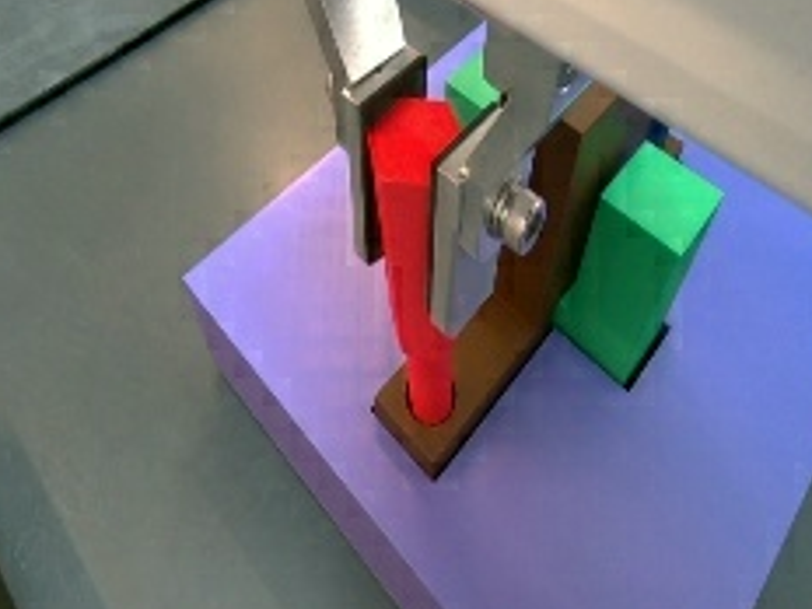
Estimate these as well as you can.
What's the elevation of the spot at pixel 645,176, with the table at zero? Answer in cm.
5.5 cm.

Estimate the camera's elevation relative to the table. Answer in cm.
18.2 cm.

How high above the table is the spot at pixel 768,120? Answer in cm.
14.4 cm.

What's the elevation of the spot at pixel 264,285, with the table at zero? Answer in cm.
0.0 cm.

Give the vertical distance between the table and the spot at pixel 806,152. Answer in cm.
14.3 cm.

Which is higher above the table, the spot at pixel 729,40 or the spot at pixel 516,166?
The spot at pixel 729,40.

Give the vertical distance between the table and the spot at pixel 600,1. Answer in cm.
14.6 cm.

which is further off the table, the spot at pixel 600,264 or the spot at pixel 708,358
The spot at pixel 600,264.

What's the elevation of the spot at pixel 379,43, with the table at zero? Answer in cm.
10.5 cm.

